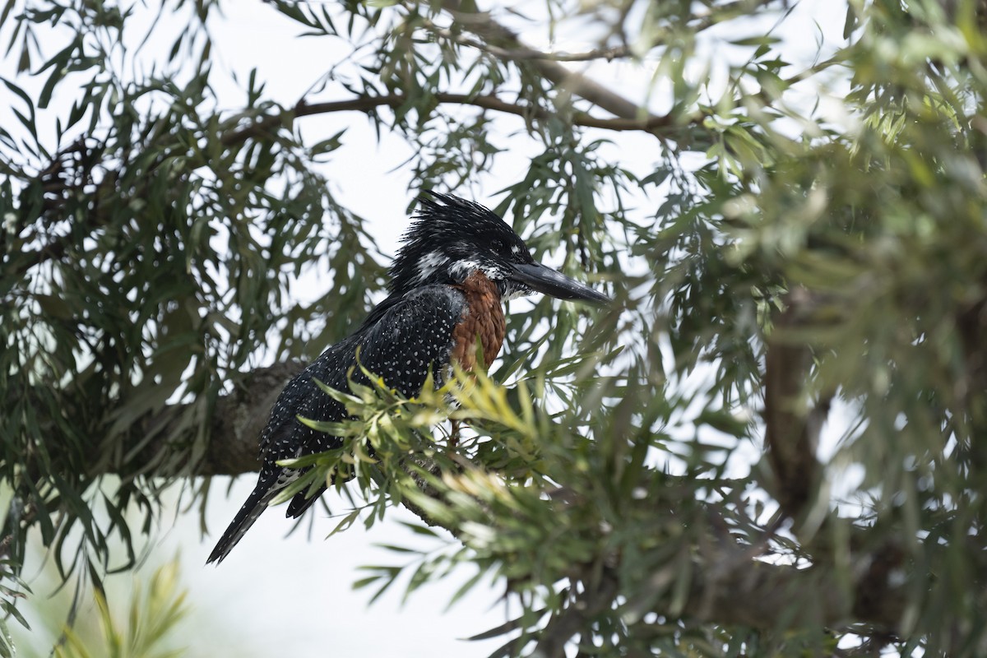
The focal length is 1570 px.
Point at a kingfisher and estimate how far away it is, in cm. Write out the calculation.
Pixel: (408, 335)
Endpoints: (206, 563), (514, 234)
Span in the image = sqrt((514 - 206)**2 + (563 - 234)**2) = 451 px
Physical span ~ 36.0 cm
Distance from the camera = focal length * physical span / span in the image = 1570 * 36.0 / 451 = 125.3 cm
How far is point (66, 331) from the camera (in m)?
1.28
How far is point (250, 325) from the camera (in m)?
1.28
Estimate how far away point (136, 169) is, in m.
1.28
